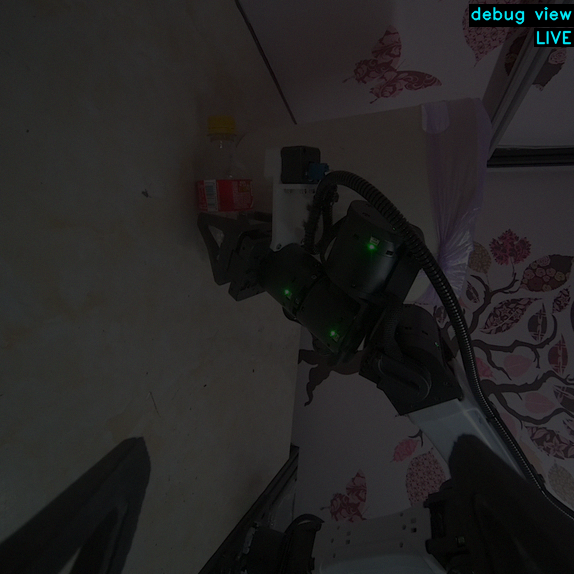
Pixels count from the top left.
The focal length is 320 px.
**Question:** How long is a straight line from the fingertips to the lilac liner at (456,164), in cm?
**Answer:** I'd put it at 31.4 centimetres.

